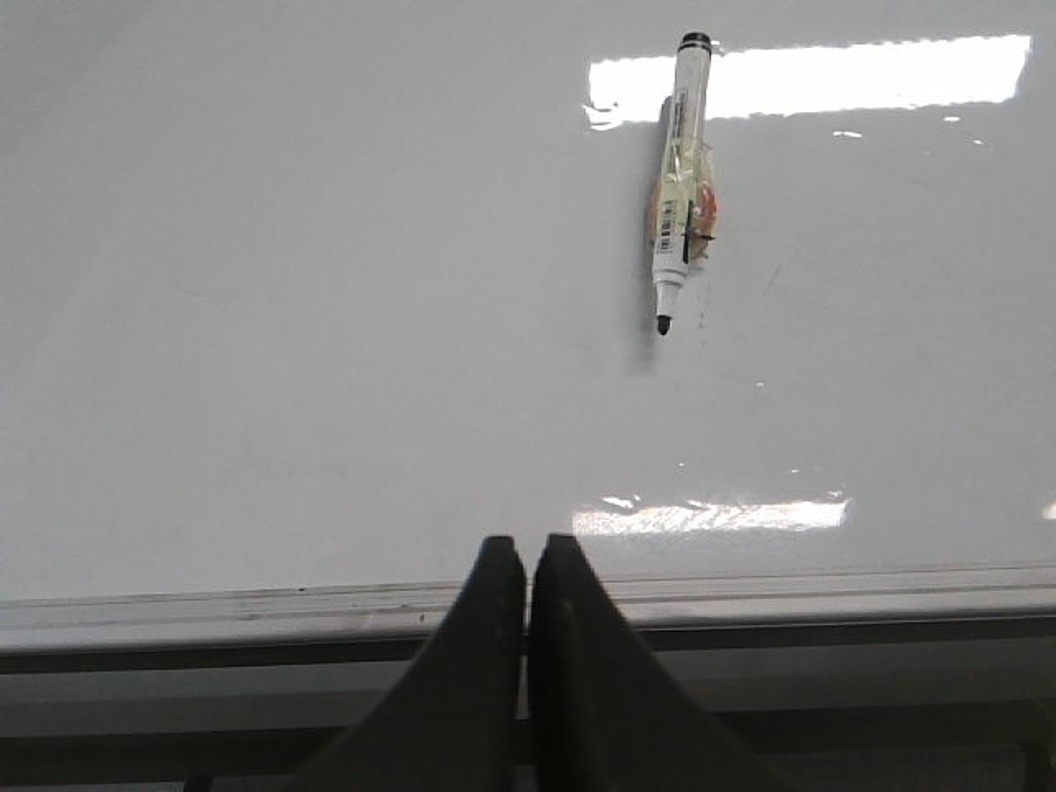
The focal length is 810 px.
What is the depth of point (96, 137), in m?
0.38
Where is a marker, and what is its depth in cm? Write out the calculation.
Location: (683, 169)
Opposite edges: (658, 181), (709, 186)
Size in pixels = sqrt((709 - 658)**2 + (186 - 181)**2) = 51 px
Real size ~ 2.2 cm
Distance = focal length * real size / size in pixels = 810 * 2.2 / 51 = 34.9 cm
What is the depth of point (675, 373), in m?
0.35
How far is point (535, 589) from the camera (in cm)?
9.9
